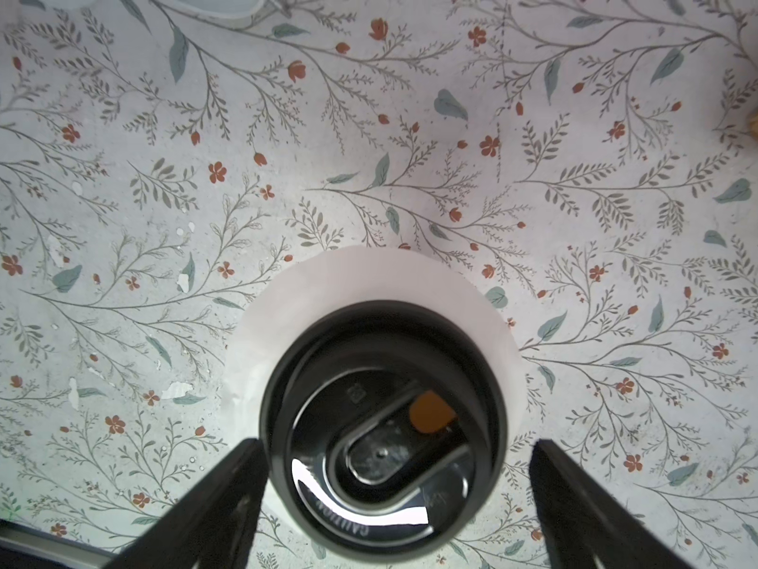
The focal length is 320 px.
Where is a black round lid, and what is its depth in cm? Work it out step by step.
Position in the image: (380, 482)
Edges: (278, 492), (489, 369)
Apparent size = √((489 − 278)² + (492 − 369)²) = 244 px
True size ≈ 8.2 cm
Distance from the camera = focal length × true size / apparent size = 320 × 8.2 / 244 = 10.8 cm
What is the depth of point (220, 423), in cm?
31.0
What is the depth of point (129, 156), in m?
0.28
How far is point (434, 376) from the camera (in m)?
0.10
